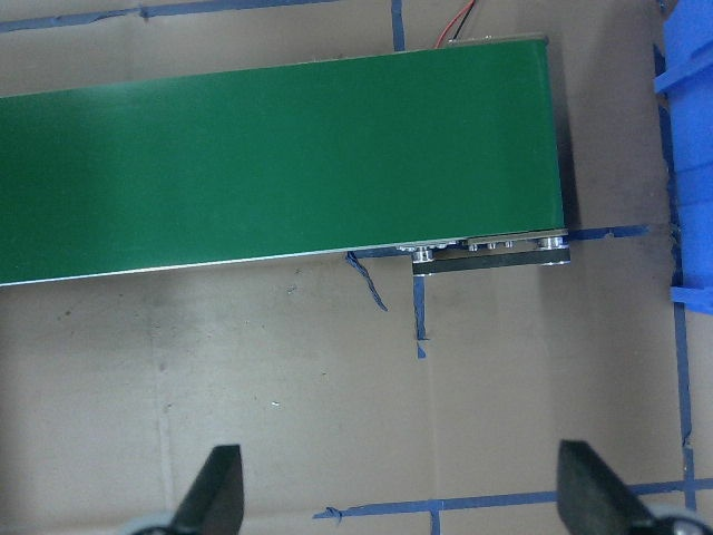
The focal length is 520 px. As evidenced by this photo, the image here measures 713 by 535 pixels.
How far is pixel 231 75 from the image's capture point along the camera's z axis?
41.1cm

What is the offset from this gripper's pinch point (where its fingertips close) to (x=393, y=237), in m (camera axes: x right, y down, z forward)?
(0.016, -0.081, 0.250)

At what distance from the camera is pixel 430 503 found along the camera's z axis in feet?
1.590

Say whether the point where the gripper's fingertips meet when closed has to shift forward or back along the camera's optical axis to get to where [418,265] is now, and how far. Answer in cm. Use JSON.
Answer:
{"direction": "forward", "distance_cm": 27.4}

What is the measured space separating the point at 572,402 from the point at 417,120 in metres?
0.295

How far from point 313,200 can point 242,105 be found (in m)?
0.094

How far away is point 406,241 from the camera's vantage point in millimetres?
409

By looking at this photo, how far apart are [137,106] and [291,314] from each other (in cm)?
21.9

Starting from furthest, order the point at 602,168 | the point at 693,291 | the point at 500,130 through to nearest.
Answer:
1. the point at 602,168
2. the point at 693,291
3. the point at 500,130

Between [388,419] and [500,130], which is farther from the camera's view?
[388,419]

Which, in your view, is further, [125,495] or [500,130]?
[125,495]

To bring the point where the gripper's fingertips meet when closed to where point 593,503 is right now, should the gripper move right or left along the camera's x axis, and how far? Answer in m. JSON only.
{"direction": "right", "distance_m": 0.044}

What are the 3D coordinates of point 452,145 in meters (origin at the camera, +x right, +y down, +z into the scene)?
(0.074, -0.096, 0.409)

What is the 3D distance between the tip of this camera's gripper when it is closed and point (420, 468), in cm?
35.3

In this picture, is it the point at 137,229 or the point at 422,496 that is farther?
the point at 422,496

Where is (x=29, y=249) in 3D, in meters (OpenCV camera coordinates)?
(-0.265, -0.015, 0.415)

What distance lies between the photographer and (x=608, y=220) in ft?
1.570

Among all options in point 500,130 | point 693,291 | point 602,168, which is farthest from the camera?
point 602,168

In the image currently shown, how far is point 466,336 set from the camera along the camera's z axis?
483 mm

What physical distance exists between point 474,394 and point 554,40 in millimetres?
335

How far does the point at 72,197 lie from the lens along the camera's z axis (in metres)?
0.415

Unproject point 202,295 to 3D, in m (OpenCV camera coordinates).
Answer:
(-0.147, 0.027, 0.485)

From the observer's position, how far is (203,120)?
16.23 inches

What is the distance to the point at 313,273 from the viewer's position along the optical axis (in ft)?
1.587

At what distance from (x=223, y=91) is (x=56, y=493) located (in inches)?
15.95

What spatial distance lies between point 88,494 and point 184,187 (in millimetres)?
312

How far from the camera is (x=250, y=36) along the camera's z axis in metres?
0.482
